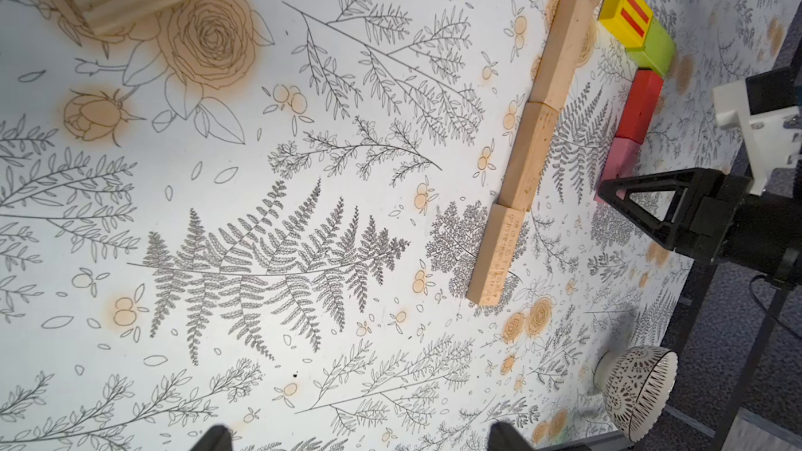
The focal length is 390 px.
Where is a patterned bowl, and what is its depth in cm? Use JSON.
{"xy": [633, 377], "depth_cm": 44.1}
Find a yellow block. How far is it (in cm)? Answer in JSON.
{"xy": [626, 15], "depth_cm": 31.0}
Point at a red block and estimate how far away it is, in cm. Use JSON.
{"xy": [645, 91], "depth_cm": 36.1}
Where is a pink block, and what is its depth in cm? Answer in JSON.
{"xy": [622, 158], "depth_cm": 36.8}
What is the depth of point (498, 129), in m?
0.283
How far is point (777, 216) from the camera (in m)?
0.287
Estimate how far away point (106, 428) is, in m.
0.186
